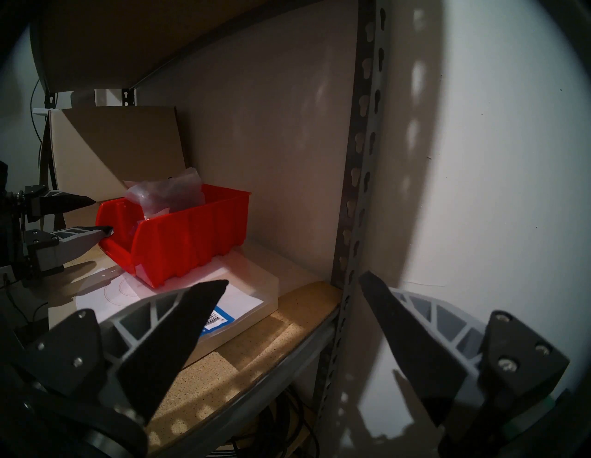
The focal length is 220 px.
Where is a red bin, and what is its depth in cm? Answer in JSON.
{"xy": [158, 248], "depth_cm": 19.8}
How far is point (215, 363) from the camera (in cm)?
19.1
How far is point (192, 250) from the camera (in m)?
0.230
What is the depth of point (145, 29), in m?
0.279
